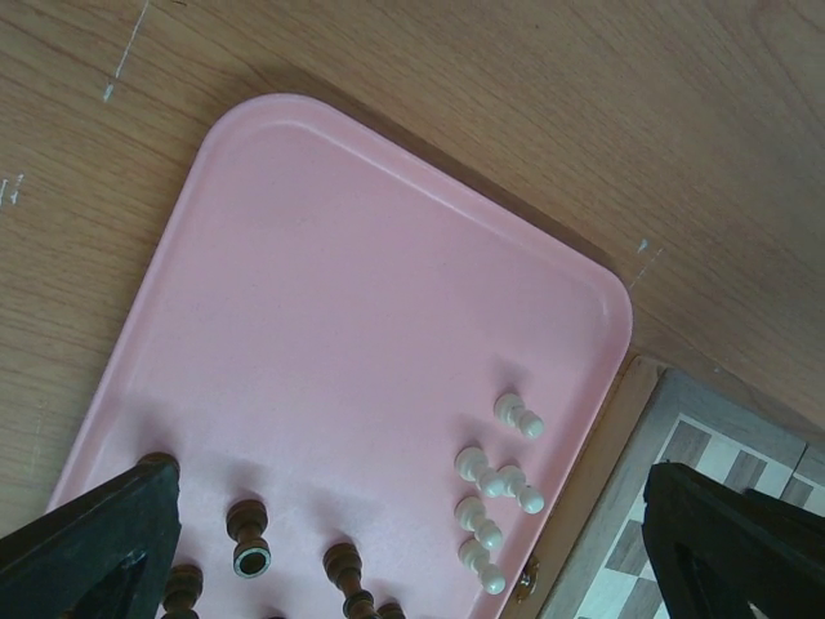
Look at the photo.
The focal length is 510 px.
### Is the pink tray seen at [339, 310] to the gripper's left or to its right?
left

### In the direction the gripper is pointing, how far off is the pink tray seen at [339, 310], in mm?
approximately 122 mm

